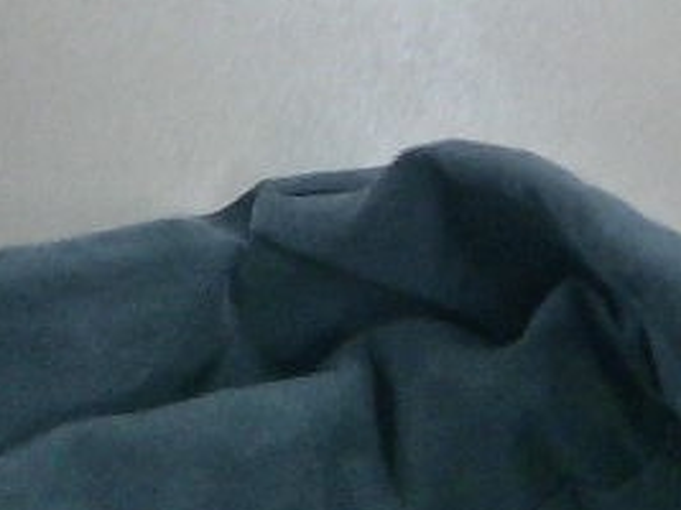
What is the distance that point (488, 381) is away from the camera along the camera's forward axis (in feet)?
0.74

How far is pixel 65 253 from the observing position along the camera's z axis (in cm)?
23.2

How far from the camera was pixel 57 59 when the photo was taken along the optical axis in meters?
0.26

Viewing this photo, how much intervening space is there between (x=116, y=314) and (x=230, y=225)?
0.096ft

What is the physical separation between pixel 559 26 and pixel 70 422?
0.14 metres

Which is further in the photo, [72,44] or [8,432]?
[72,44]

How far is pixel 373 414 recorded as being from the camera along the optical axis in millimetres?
228

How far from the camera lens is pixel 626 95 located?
269 millimetres

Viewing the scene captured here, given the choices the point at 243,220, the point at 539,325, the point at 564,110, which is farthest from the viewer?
the point at 564,110

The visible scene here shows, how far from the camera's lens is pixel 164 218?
9.61 inches

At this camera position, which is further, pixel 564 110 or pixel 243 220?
pixel 564 110

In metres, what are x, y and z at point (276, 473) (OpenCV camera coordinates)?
(-0.011, 0.040, 0.220)

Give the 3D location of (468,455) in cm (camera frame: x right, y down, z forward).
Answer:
(2.4, 3.8, 22.4)

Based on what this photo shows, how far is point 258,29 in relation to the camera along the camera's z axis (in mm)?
265

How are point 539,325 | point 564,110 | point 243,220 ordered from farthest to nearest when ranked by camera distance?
point 564,110 > point 243,220 > point 539,325

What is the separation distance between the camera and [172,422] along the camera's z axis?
0.726ft

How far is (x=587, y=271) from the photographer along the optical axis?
213 millimetres

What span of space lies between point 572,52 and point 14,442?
0.15 meters

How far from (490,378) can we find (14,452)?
0.09 m

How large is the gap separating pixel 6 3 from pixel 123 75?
0.03 m

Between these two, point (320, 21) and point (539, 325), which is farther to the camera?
point (320, 21)

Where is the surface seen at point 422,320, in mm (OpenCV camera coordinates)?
(16, 13, 232)

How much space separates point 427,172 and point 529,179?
0.02 metres
